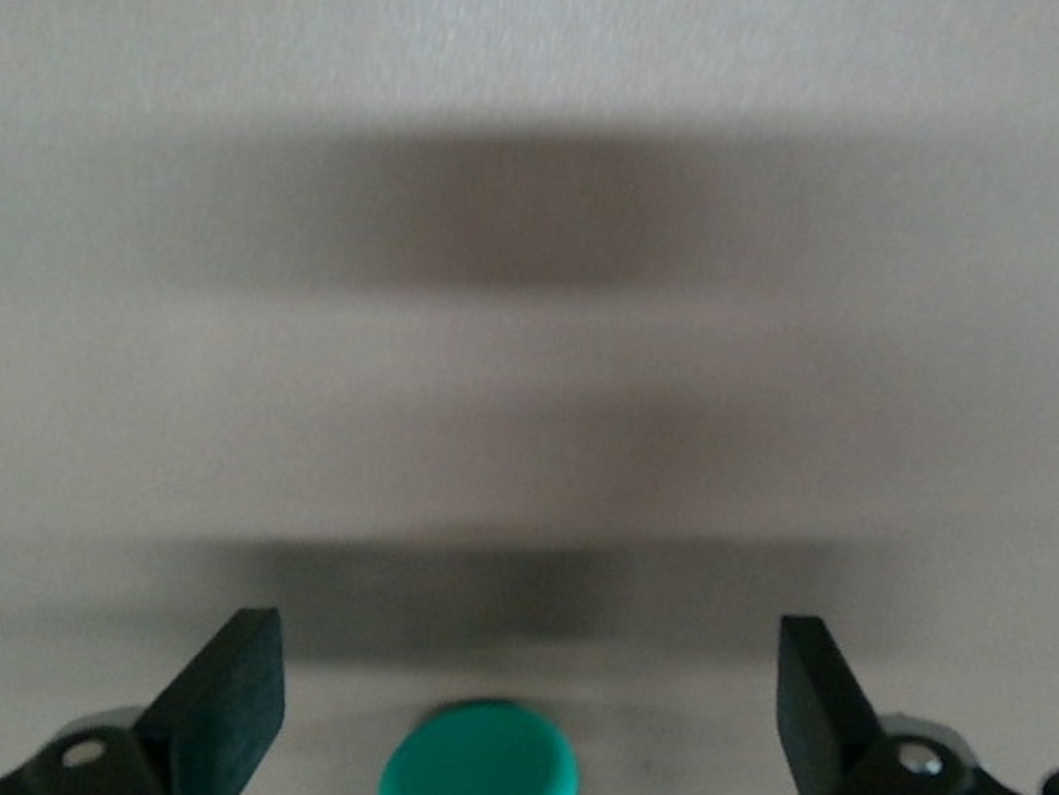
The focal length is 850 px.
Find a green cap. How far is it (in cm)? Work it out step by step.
Pixel: (473, 785)
Edge pixels: (381, 774), (578, 774)
Size in pixels = 578 - 381 = 197 px
True size ~ 3.9 cm
Distance from the camera = focal length * true size / size in pixels = 850 * 3.9 / 197 = 16.8 cm
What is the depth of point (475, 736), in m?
0.173
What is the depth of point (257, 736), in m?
0.139
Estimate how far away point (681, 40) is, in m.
0.148
